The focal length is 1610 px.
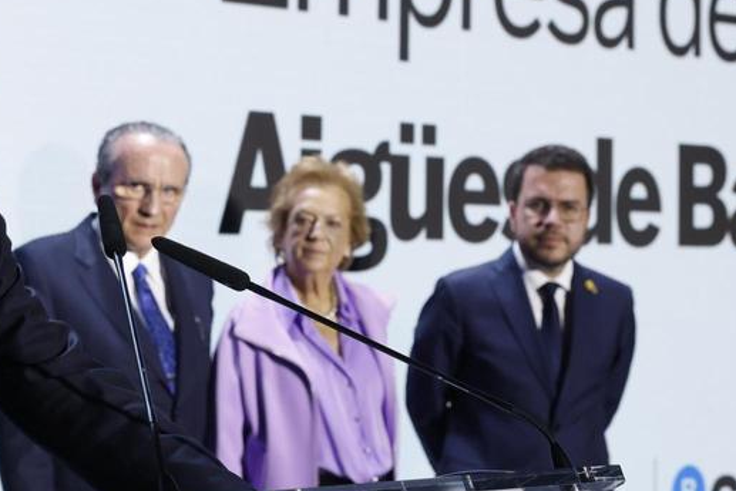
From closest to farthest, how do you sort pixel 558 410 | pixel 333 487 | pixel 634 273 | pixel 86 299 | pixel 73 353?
1. pixel 333 487
2. pixel 73 353
3. pixel 86 299
4. pixel 558 410
5. pixel 634 273

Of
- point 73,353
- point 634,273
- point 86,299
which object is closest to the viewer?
point 73,353

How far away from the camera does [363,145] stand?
4329 mm

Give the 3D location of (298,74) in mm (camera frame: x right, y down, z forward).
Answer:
(-182, -447, 4198)

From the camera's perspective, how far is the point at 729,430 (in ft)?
17.3

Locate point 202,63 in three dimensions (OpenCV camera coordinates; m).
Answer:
(-0.41, -0.46, 4.01)

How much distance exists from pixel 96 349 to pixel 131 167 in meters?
0.43

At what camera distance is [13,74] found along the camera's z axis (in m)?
3.67

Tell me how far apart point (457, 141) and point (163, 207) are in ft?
3.86

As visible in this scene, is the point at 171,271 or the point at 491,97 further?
the point at 491,97

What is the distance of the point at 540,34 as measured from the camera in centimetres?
477

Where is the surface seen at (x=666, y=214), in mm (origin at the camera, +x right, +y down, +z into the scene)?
(924, -99, 5067)

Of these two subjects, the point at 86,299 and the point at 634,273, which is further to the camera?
the point at 634,273

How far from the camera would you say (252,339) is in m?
3.82

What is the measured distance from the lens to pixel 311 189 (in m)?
3.97

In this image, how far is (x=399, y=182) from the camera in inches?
173

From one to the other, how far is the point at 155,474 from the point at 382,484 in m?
0.36

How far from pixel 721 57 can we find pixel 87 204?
2.37 m

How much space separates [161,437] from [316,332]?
1.92 m

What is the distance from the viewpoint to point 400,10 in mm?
4424

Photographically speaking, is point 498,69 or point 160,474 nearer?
point 160,474

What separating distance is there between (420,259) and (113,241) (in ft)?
8.65

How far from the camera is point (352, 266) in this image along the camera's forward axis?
4.30 metres
